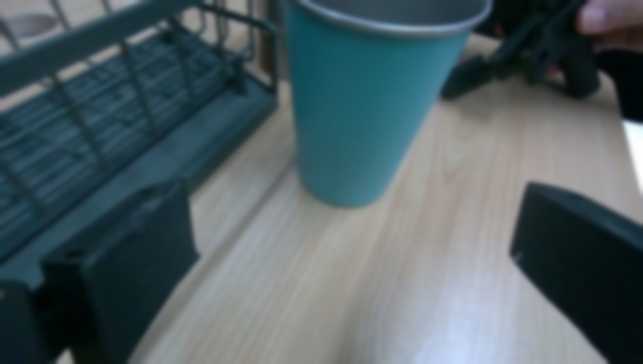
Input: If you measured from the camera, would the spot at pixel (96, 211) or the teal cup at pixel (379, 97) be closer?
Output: teal cup at pixel (379, 97)
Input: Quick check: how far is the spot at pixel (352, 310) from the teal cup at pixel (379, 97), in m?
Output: 0.098
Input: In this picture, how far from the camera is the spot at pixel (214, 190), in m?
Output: 0.195
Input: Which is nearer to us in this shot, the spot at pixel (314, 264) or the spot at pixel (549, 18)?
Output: spot at pixel (314, 264)
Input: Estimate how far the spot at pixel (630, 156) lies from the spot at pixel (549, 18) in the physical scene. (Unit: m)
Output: 0.123
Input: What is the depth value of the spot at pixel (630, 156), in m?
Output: 0.248
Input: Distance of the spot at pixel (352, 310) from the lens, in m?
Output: 0.156
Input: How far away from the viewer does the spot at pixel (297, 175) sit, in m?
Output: 0.209
